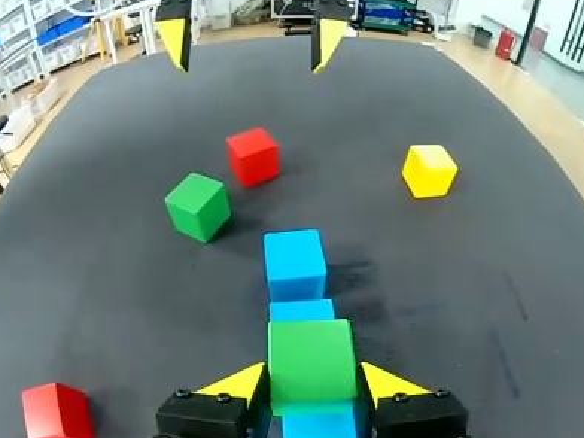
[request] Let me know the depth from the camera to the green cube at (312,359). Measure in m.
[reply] 0.094
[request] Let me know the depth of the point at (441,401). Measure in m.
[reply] 0.065
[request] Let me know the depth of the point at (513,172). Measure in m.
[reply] 0.263
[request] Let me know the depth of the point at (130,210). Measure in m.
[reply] 0.230
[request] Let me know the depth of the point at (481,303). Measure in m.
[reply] 0.171
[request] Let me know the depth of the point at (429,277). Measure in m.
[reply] 0.186
